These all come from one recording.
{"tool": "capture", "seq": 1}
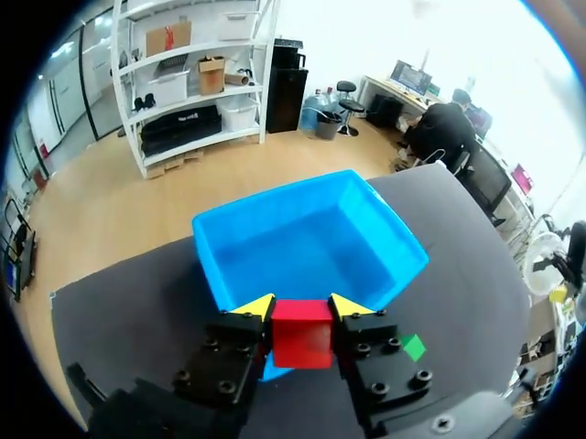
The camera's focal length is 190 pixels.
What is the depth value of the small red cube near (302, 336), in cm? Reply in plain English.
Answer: Roughly 8.5cm from the viewpoint.
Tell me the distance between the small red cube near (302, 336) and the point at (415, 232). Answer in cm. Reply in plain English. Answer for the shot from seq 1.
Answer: Roughly 31.5cm.
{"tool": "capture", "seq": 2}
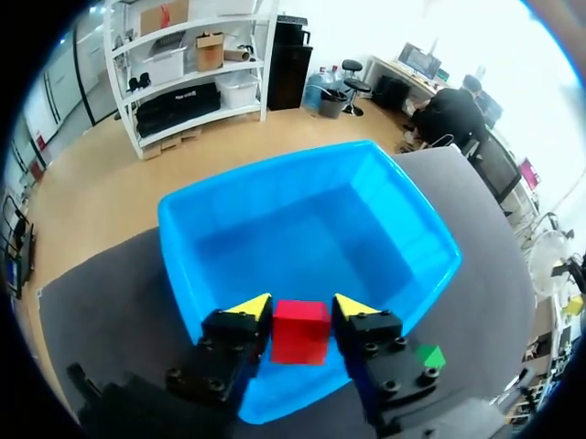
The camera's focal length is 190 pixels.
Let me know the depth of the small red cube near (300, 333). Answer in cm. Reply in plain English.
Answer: The camera is 8.8cm from the small red cube near (300, 333).
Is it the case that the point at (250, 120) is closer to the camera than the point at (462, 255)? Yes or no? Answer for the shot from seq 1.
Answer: No.
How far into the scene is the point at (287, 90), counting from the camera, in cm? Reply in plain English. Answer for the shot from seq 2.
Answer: Estimated at 145.8cm.
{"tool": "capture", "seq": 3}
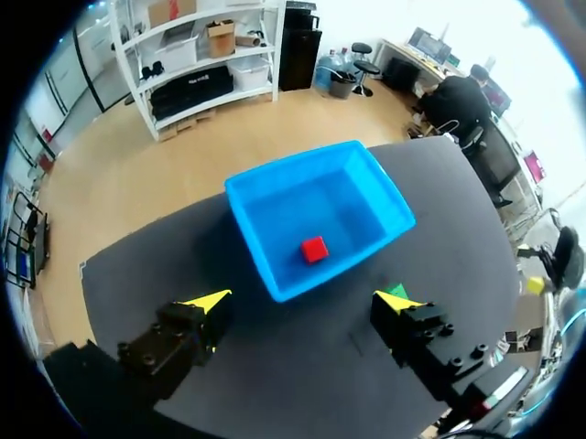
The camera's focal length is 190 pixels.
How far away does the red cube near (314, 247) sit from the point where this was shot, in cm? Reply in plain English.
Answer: The depth is 25.5cm.
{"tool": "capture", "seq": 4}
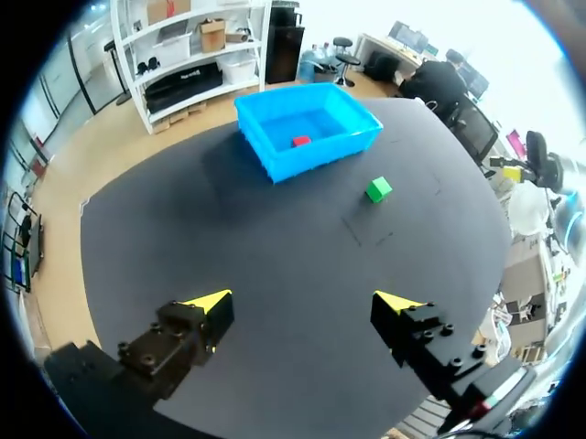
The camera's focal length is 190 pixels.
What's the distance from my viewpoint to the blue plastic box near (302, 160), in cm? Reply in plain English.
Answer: Around 27.8cm.
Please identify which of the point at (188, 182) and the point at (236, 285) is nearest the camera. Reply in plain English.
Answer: It looks like the point at (236, 285) is nearer.
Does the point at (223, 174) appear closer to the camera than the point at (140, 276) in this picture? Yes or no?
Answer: No.
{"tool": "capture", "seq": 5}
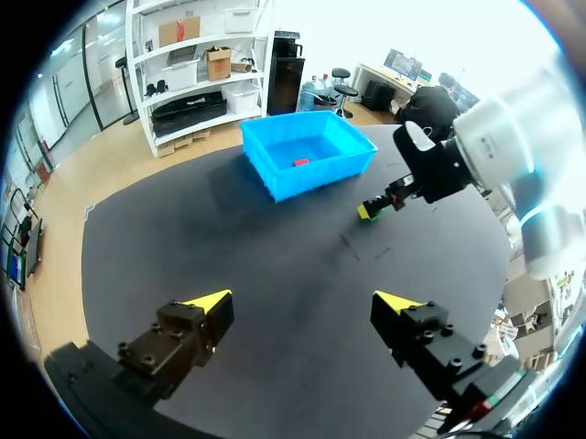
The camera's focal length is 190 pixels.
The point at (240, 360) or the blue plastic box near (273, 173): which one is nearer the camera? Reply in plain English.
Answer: That would be the point at (240, 360).
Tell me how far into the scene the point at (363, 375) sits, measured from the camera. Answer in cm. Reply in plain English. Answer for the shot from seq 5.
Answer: 19.0cm or so.
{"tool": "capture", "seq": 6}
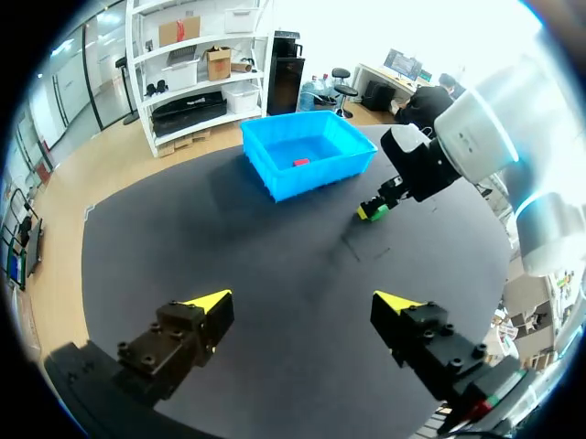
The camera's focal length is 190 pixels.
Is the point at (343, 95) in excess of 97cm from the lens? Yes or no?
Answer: Yes.
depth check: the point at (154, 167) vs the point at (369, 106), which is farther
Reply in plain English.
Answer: The point at (369, 106) is more distant.
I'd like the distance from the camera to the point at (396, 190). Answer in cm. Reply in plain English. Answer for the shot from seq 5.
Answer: I'd say 22.2cm.
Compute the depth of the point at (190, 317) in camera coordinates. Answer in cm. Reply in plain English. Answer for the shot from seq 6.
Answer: 6.2cm from the camera.
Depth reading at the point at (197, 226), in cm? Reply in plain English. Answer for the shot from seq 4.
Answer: About 25.5cm from the camera.
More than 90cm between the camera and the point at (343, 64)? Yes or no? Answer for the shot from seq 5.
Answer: Yes.
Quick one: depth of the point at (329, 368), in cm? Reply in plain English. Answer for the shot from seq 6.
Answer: The point at (329, 368) sits about 19.5cm away.
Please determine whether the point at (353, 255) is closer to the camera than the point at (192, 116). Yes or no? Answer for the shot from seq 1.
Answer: Yes.
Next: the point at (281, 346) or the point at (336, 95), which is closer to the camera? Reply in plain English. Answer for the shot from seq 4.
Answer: The point at (281, 346), it seems.
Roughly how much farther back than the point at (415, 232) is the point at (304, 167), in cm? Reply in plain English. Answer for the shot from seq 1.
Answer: Around 119.7cm, I think.
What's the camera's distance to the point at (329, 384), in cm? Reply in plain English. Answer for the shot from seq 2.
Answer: It's 8.8cm away.
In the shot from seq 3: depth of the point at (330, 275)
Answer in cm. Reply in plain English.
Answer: It's 20.8cm away.
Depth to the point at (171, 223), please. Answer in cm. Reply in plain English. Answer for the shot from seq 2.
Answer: The depth is 11.7cm.
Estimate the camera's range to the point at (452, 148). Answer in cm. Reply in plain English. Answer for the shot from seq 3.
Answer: About 48.1cm.
